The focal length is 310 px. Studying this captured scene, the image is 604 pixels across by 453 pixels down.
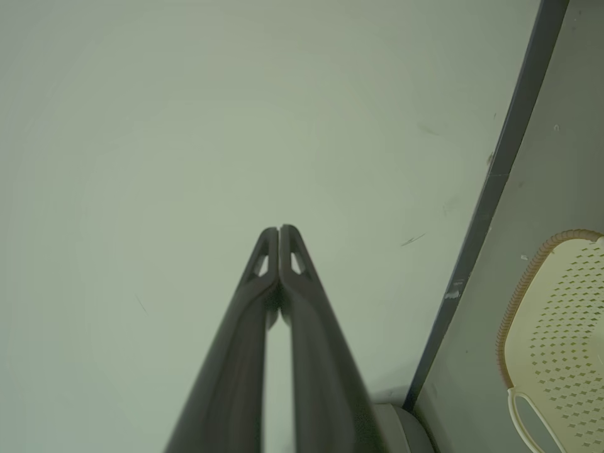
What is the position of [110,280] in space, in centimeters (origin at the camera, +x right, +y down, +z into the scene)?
(-40.7, 11.5, 62.1)

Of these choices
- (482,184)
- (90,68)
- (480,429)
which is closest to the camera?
(90,68)

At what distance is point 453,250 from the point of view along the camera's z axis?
0.752 m

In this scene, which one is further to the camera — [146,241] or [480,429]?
[480,429]

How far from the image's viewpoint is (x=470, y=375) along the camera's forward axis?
2.777 ft

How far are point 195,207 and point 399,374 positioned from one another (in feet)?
2.954

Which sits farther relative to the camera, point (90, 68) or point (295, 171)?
point (295, 171)

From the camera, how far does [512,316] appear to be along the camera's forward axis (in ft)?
1.540

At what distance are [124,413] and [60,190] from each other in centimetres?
82.4

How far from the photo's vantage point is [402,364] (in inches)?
40.91

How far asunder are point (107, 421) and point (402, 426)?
993 millimetres

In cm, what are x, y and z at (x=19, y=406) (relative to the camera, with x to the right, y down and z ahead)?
(-86.5, 56.1, 83.5)

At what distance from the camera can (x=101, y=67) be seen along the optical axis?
0.405 meters

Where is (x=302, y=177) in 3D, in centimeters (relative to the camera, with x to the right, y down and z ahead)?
(0.1, -9.1, 57.7)

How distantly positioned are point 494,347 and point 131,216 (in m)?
0.826

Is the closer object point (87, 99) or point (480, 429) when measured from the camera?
point (87, 99)

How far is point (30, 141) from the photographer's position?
1.430 ft

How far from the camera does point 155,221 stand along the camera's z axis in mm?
567

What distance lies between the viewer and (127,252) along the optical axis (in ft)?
1.941

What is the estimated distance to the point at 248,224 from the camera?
2.034 ft

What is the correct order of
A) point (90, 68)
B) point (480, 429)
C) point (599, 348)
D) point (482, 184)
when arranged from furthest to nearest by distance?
point (480, 429), point (482, 184), point (599, 348), point (90, 68)

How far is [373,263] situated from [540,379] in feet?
1.139

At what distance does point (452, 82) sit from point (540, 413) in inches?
19.64
